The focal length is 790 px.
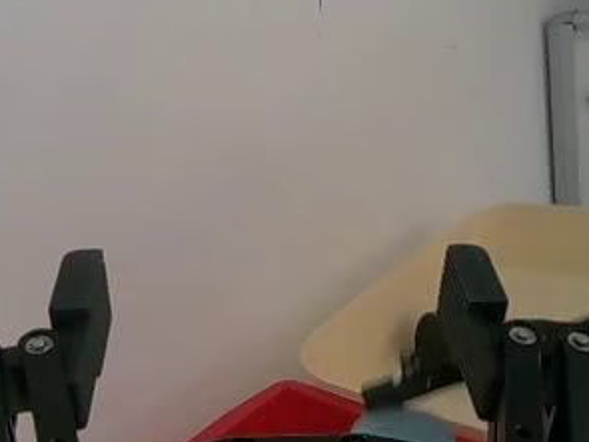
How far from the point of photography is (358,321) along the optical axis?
2.124 feet

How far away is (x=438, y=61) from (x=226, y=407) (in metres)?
0.405

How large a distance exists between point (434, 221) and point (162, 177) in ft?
1.250

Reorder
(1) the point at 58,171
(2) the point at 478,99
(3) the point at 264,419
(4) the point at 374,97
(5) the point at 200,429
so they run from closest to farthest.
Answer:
(1) the point at 58,171 → (3) the point at 264,419 → (5) the point at 200,429 → (4) the point at 374,97 → (2) the point at 478,99

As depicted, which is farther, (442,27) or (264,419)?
(442,27)

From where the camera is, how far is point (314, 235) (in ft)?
2.207

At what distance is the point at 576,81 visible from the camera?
980mm

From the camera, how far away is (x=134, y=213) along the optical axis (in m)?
0.518

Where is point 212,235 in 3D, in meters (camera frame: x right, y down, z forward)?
(-0.060, 0.010, 0.577)

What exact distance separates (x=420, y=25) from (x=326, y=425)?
414 mm

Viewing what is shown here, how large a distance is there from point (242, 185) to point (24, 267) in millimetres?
188

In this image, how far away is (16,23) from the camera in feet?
1.412

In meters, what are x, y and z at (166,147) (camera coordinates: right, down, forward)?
(-0.087, -0.050, 0.532)

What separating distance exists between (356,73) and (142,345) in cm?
30.3

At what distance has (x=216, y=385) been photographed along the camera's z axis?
1.976 ft

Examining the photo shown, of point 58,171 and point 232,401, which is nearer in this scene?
point 58,171

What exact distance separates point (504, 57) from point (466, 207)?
181mm

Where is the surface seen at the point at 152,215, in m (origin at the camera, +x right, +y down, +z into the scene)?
(-0.096, -0.004, 0.531)

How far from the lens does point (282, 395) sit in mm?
534

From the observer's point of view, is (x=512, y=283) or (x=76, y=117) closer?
(x=76, y=117)

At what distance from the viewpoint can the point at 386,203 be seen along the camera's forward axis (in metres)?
0.753

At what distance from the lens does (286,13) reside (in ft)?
1.982

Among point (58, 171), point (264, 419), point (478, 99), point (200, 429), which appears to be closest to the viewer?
point (58, 171)
